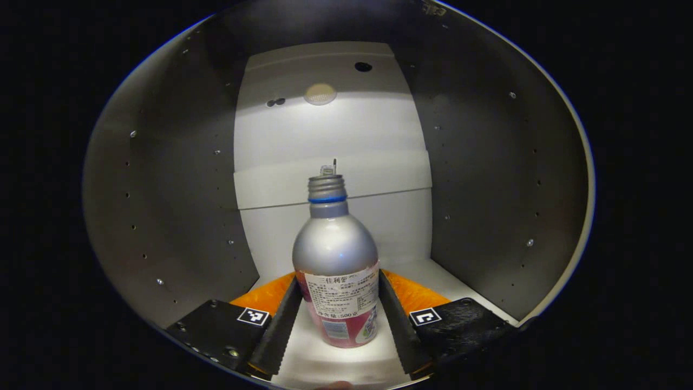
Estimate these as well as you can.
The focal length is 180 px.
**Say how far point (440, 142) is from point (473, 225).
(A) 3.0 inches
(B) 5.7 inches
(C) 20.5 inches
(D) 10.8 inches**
B

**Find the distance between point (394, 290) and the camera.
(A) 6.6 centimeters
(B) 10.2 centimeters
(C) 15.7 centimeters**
B

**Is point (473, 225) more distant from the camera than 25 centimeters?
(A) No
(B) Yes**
A

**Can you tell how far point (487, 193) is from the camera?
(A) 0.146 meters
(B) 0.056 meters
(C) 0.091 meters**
A

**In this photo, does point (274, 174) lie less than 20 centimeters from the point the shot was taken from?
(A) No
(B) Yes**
A

